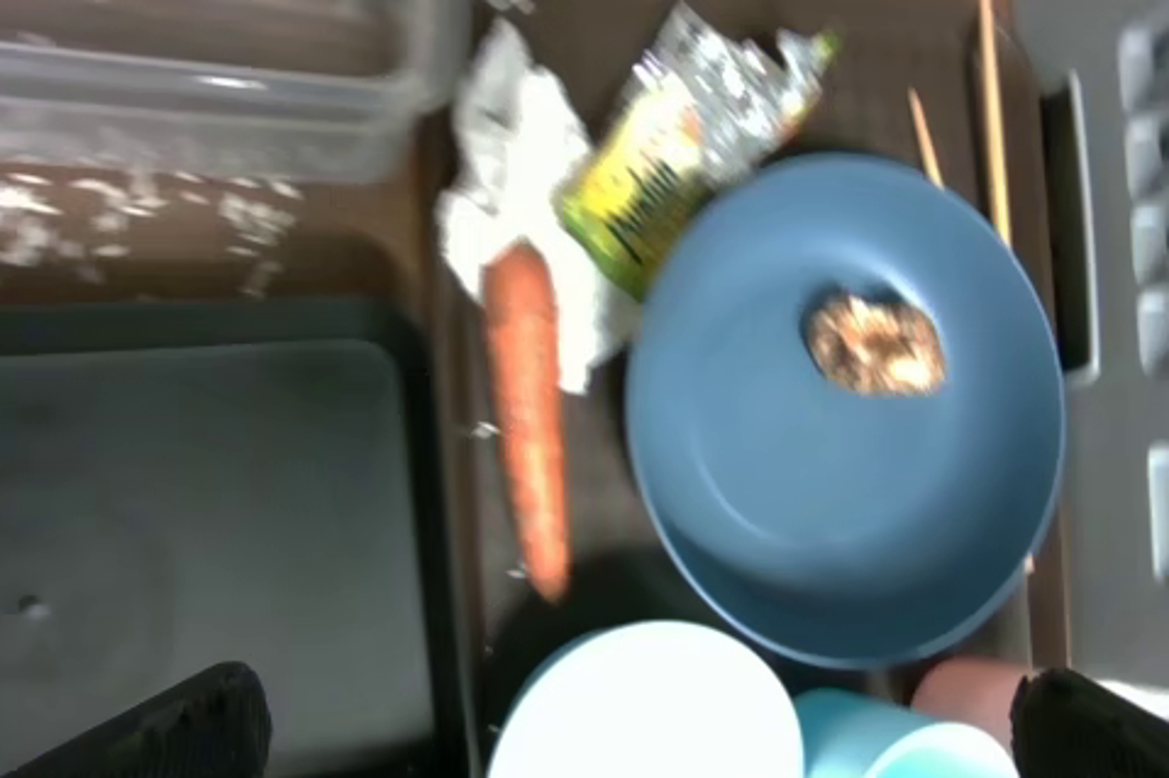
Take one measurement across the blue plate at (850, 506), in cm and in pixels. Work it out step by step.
Actual size ≈ 20.1 cm
Opposite edges: (845, 157), (845, 667)
Size in pixels = 667 − 157 = 510 px
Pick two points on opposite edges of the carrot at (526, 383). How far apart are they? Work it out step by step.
Actual size ≈ 13.1 cm
Opposite edges: (514, 248), (545, 595)
Size in pixels = √((545 − 514)² + (595 − 248)²) = 348 px
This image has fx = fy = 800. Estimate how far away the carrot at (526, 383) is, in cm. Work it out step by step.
Depth = focal length × actual size / size in pixels = 800 × 13.1 / 348 = 30.1 cm
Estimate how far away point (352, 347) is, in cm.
29.4
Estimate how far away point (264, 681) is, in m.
0.28
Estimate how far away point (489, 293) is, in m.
0.29
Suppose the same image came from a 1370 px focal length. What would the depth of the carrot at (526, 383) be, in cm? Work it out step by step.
Depth = focal length × actual size / size in pixels = 1370 × 13.1 / 348 = 51.6 cm
